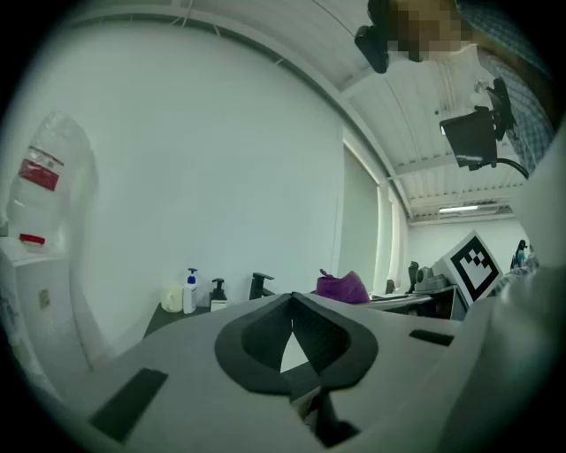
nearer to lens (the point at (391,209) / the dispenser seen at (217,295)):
The dispenser seen at (217,295).
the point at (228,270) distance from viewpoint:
59cm.
